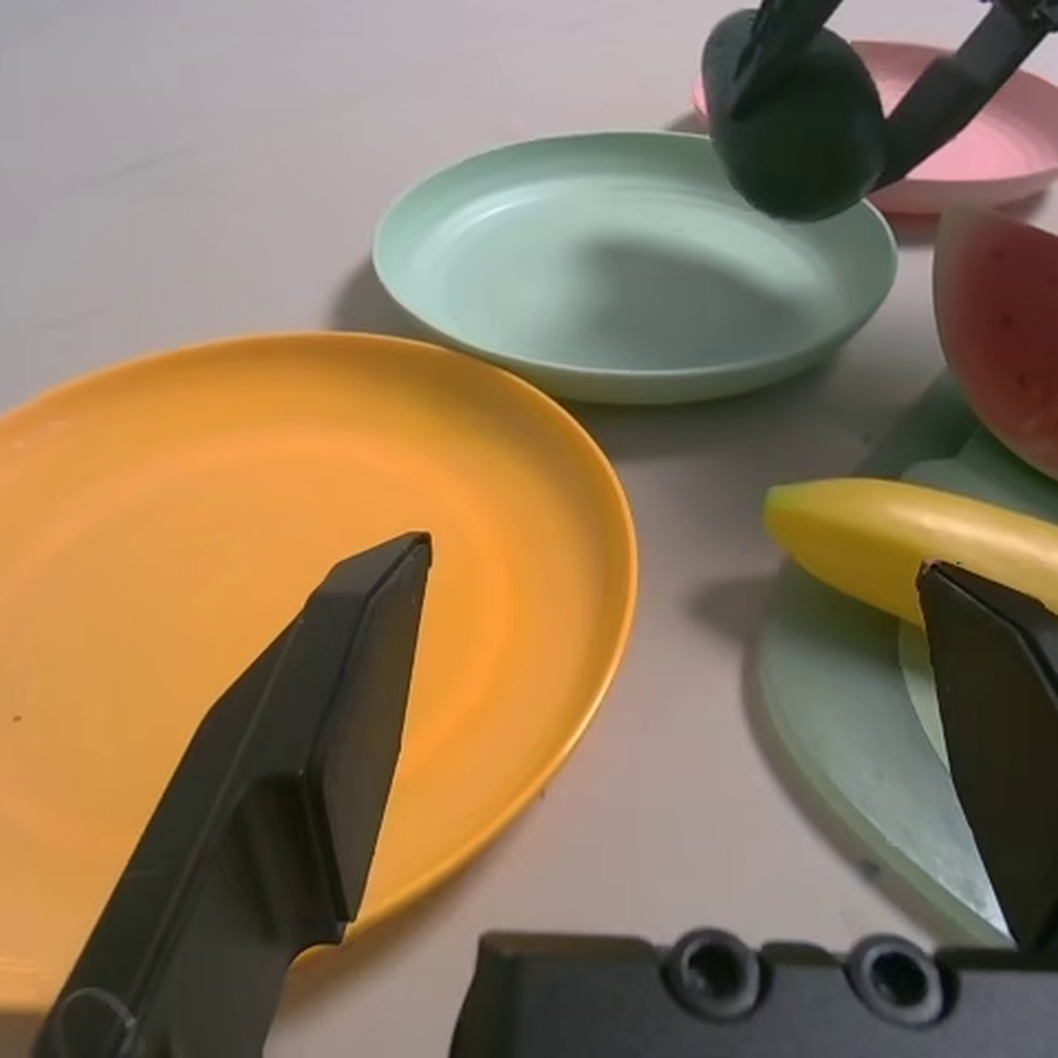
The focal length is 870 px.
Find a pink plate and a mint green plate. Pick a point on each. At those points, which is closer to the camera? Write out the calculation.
Pink plate: pixel (1032, 131), depth: about 45.8 cm
Mint green plate: pixel (600, 263), depth: about 36.2 cm
Depths: 36.2 < 45.8
Closer to the camera: mint green plate
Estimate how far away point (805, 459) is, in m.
0.28
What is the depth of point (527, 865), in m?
0.19
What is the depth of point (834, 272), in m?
0.35
